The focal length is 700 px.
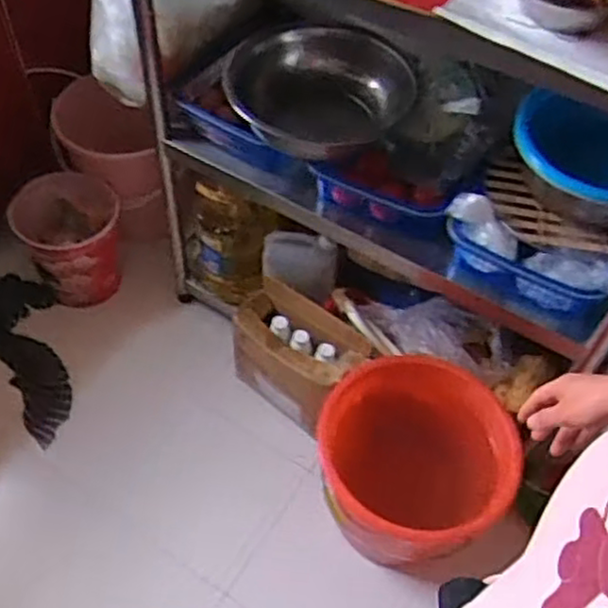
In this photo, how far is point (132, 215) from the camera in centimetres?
177.5

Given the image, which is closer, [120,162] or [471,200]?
[471,200]

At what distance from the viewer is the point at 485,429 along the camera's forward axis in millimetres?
1270

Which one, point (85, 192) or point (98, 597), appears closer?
point (98, 597)

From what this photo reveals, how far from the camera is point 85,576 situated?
132.4 cm

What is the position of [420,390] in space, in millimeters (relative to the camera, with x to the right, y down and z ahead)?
(216, 160, 1310)

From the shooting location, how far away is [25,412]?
1.522 metres

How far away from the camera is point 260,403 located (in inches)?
60.91

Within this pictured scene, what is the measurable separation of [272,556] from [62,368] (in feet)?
2.134

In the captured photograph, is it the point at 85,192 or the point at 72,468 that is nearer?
the point at 72,468

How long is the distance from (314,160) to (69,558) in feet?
2.899

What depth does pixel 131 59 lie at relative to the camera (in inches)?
48.67

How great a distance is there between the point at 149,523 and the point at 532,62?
1.082 meters

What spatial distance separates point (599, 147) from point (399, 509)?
647mm

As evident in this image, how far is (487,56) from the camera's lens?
0.844 m

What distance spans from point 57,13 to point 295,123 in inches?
29.33

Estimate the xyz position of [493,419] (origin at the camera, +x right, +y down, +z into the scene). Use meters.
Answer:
(0.342, 0.209, 1.281)

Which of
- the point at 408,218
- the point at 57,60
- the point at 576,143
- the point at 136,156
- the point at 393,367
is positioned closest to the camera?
the point at 576,143

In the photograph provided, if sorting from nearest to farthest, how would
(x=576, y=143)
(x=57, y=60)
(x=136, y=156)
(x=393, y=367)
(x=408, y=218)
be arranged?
(x=576, y=143) < (x=408, y=218) < (x=393, y=367) < (x=136, y=156) < (x=57, y=60)

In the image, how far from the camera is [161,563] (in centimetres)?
135.4

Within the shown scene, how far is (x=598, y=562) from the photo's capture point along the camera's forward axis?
303mm

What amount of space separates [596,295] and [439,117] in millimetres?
376

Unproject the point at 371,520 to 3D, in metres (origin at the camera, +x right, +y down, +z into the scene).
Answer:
(0.113, 0.362, 1.179)
